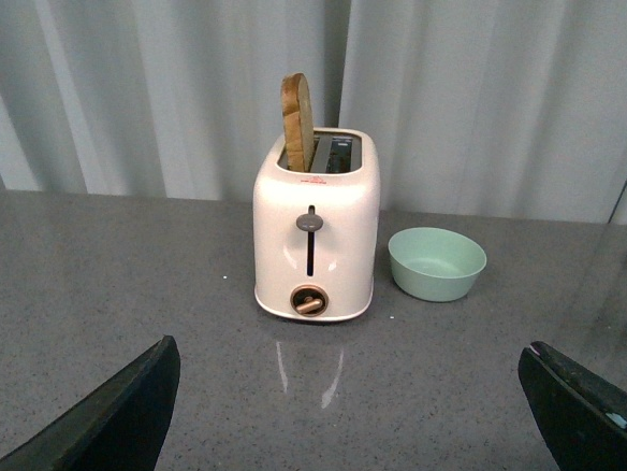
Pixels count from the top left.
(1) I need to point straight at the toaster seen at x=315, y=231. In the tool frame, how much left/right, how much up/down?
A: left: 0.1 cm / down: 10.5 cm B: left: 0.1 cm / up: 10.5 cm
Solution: A: left: 0.1 cm / down: 10.5 cm
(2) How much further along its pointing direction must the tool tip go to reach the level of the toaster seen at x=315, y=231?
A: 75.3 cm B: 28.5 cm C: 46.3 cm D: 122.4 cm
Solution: B: 28.5 cm
